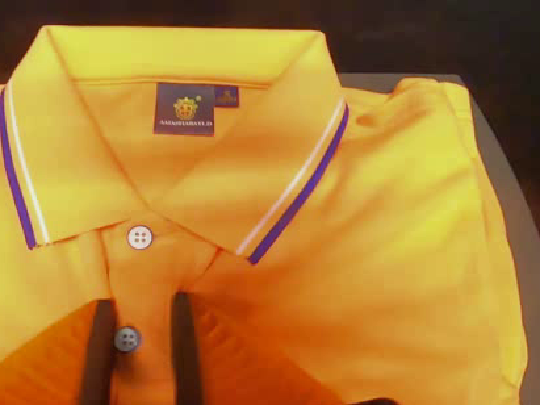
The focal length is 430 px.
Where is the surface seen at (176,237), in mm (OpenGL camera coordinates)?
(-40, -18, -184)

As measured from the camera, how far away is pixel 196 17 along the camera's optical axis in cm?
55.2

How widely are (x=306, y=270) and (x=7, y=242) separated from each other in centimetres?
13.3

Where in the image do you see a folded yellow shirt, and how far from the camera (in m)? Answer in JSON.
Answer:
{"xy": [158, 271], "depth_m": 0.174}

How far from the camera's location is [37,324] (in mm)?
152

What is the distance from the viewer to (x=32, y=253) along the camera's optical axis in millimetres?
166

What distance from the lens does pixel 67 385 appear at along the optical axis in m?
0.09

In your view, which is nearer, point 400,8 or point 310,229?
point 310,229

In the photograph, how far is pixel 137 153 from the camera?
0.664ft

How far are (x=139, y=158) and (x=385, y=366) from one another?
0.516ft

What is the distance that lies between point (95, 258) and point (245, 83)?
0.453 feet

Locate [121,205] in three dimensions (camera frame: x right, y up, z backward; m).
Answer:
(-0.065, -0.002, -0.181)

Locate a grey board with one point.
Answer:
[519, 205]

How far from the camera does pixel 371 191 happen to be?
0.661 feet

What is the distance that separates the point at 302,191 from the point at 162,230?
0.07 meters

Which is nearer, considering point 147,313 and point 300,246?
point 147,313

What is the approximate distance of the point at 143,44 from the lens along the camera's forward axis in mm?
214

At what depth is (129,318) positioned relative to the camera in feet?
0.52

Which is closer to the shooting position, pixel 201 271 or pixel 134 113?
pixel 201 271
